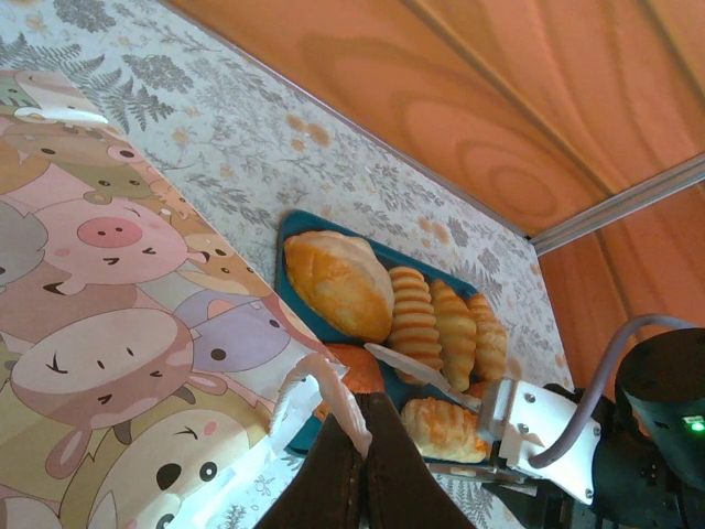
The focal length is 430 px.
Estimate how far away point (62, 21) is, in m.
0.416
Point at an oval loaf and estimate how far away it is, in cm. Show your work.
Location: (338, 283)
Edge pixels: (308, 231), (381, 341)
Size in the image = √((381 − 308)² + (341 − 231)²) = 132 px
Real size ≈ 14.5 cm
Depth = focal length × real size ÷ size in the image = 430 × 14.5 ÷ 132 = 47.2 cm
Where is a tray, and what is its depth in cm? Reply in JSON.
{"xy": [289, 226], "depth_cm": 49.2}
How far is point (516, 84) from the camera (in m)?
0.685
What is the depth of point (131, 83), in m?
0.438
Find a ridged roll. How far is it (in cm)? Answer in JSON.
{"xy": [414, 322], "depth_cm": 50.6}
